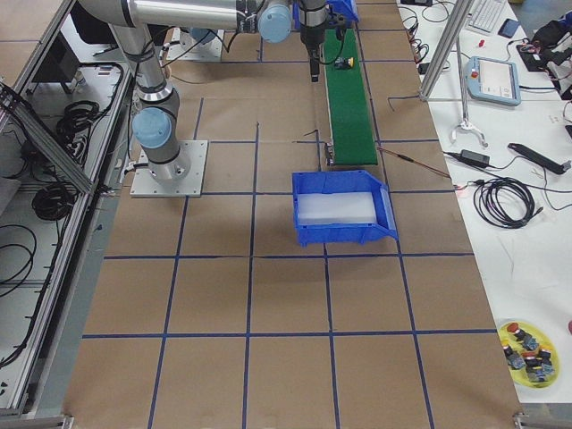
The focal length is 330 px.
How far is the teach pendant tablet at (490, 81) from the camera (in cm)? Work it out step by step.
Endpoints: (464, 79), (517, 83)
Actual size ≈ 24.3 cm
Apparent size = √((517 - 464)² + (83 - 79)²) = 53 px
Depth = focal length · actual size / apparent size = 330 · 24.3 / 53 = 151.3 cm
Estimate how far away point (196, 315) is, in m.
0.975
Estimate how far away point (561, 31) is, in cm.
185.6
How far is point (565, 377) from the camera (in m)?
0.948
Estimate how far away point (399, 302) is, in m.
0.982
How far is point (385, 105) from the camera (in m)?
1.394
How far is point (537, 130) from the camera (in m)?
1.410
